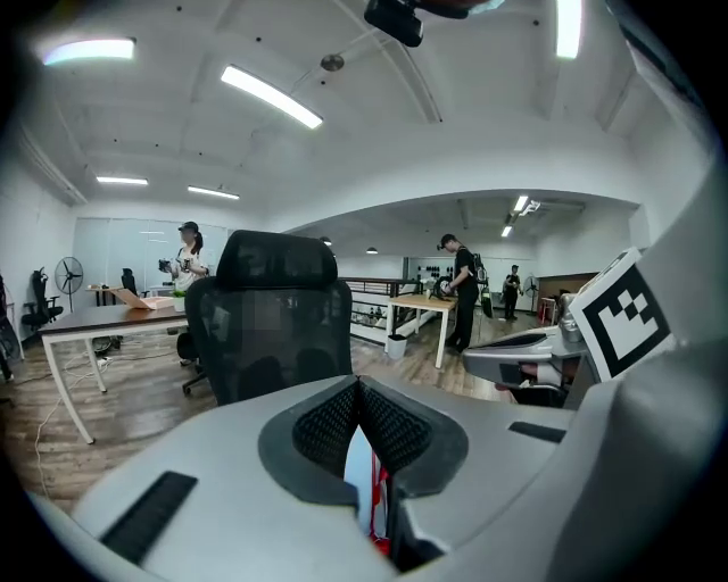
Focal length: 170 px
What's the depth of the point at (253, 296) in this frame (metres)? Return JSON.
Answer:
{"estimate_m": 0.436}
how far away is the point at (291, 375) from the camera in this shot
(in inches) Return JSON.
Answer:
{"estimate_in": 18.2}
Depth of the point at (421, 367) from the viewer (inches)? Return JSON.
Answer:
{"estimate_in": 73.3}
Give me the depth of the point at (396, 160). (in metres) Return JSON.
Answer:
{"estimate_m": 2.258}
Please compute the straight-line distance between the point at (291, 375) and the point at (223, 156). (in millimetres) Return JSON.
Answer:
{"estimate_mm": 4869}
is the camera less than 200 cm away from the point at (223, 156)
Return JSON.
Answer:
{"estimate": false}
